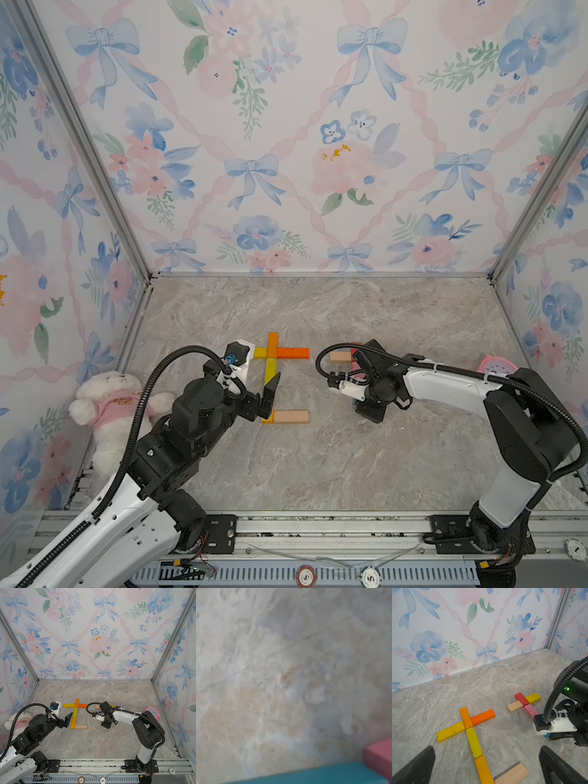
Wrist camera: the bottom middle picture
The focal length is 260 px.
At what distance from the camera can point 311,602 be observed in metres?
0.10

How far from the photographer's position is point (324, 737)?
0.11 metres

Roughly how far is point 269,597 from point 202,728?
0.05m

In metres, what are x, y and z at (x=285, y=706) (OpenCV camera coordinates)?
(-0.004, 0.007, 0.098)

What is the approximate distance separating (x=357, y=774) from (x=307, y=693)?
30 mm

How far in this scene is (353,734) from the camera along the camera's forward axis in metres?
0.11

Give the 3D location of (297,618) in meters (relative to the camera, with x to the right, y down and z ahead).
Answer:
(0.000, -0.021, 0.095)

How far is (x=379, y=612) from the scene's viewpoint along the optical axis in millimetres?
106

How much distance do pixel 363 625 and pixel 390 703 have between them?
1.13 inches

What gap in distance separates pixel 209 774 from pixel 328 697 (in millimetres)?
49

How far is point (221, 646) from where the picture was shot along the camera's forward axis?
8.5 centimetres

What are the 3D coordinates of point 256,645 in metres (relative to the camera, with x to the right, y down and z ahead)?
(-0.013, -0.013, 0.090)

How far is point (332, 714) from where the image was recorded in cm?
10.5

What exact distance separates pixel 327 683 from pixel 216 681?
39mm

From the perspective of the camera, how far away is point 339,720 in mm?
107

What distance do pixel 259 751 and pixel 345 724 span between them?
3.2 centimetres

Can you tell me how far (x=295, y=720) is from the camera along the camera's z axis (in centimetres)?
10.0

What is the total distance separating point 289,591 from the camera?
0.09 m
